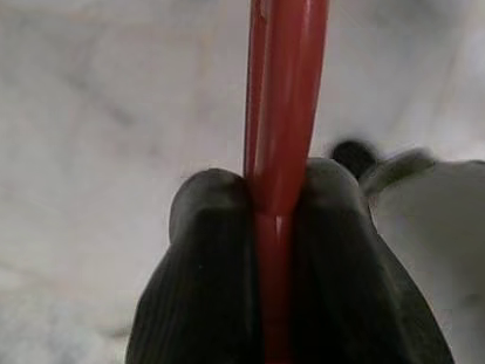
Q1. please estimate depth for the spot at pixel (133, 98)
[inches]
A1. 25.2 in

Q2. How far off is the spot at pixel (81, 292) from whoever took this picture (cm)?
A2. 69.9 cm

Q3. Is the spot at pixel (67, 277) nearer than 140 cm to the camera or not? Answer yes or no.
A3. yes

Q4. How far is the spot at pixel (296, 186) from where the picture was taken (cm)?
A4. 7.4 cm

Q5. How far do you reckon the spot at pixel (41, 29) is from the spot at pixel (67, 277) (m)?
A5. 0.356 m

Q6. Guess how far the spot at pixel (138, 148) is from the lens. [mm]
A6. 653 mm

